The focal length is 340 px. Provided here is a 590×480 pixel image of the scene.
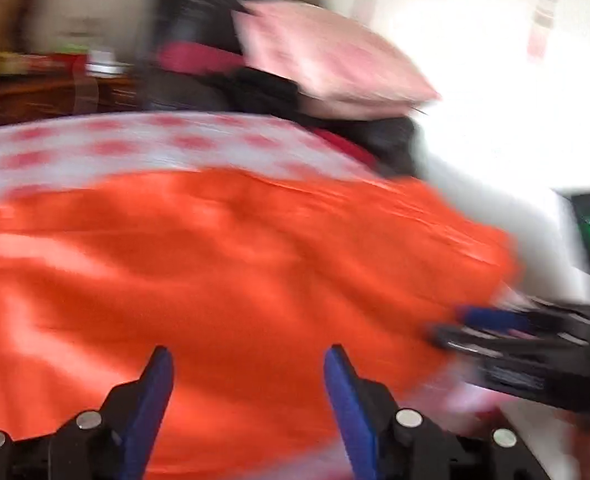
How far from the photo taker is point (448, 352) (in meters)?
0.210

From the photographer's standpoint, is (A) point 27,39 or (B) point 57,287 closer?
(B) point 57,287

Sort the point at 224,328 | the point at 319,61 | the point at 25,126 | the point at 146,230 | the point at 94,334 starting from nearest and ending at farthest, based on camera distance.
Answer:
the point at 94,334 < the point at 224,328 < the point at 146,230 < the point at 25,126 < the point at 319,61

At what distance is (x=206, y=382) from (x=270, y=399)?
34 mm

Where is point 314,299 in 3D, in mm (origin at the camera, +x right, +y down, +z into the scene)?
(14, 41, 231)

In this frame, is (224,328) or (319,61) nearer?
(224,328)

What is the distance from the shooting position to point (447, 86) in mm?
1033

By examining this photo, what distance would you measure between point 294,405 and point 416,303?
0.137 metres

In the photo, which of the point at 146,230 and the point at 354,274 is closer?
the point at 146,230

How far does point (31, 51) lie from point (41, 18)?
160 mm

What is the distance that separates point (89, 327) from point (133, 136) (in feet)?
1.166

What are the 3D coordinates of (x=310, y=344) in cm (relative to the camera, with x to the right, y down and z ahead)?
(1.0, 6.2, 19.9)

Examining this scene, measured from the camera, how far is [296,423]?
155 mm

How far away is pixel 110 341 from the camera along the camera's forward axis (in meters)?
0.155

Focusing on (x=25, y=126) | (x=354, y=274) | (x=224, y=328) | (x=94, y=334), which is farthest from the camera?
(x=25, y=126)

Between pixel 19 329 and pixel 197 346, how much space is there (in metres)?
0.103

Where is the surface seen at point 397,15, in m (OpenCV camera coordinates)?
(0.441, -0.901, 1.119)

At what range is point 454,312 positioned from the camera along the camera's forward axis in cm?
25.3

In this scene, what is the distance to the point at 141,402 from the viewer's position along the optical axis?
74mm

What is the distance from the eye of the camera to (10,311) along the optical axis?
0.141 m

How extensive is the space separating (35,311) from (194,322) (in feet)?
0.314

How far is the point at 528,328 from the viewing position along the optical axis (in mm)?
194

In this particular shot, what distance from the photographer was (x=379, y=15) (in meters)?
1.193
